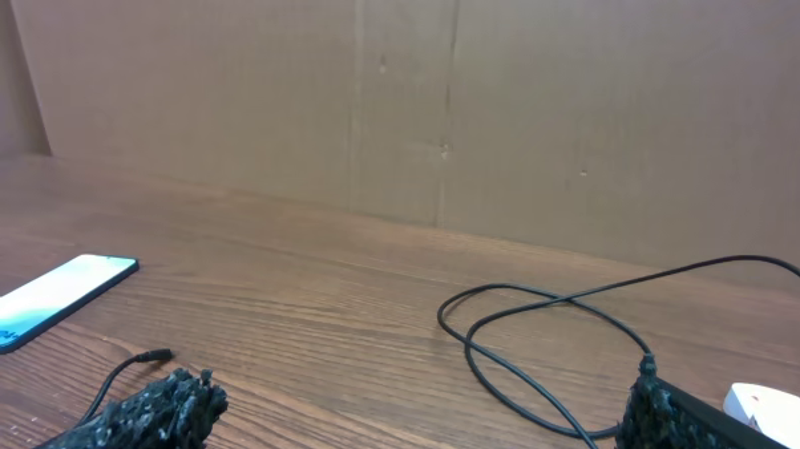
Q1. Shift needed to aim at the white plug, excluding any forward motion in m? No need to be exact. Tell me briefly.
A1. 0.26m right and 0.18m down, roughly.

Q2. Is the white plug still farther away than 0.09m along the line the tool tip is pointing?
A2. yep

